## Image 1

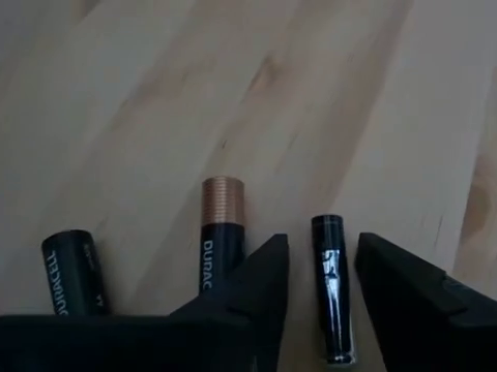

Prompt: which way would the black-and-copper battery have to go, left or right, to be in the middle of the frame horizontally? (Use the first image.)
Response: left

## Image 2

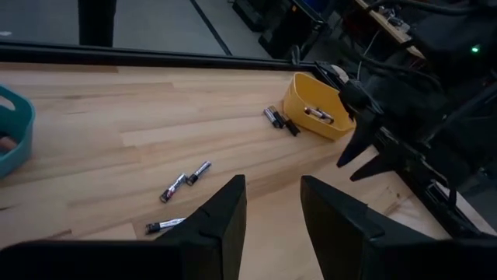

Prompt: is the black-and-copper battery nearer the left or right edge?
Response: left

